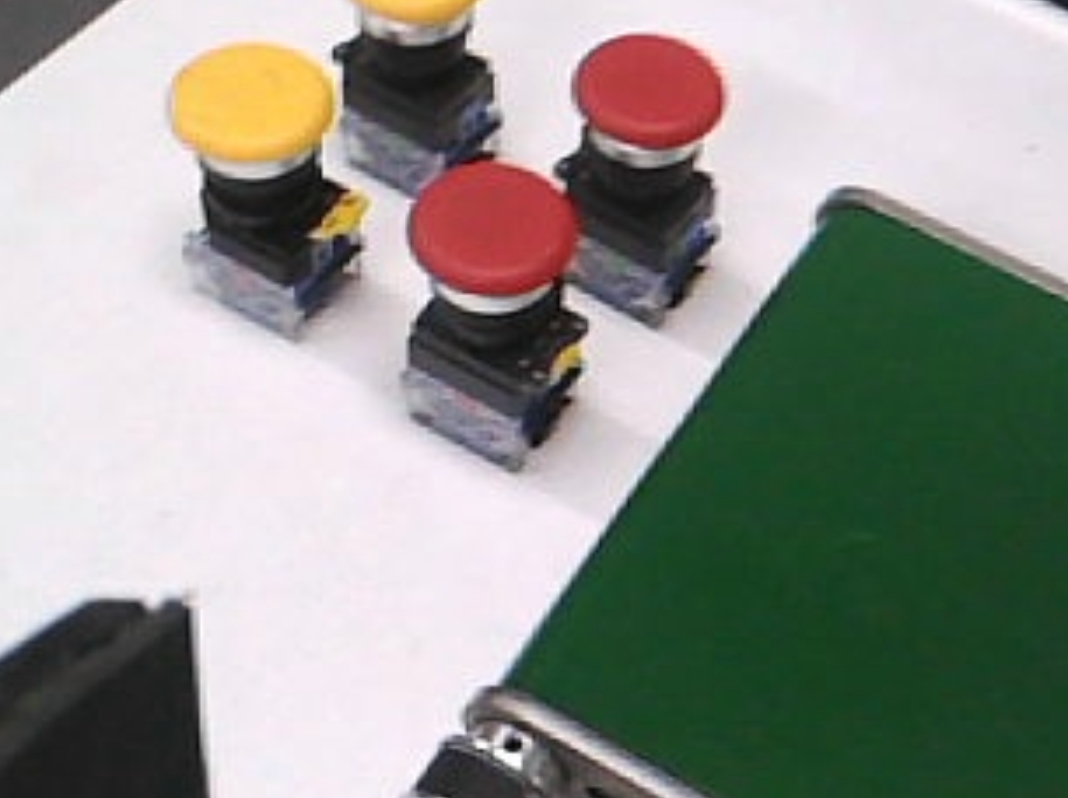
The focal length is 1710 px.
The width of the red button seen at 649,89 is 0.036 m.
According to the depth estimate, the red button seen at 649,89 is 0.420 m from the camera.
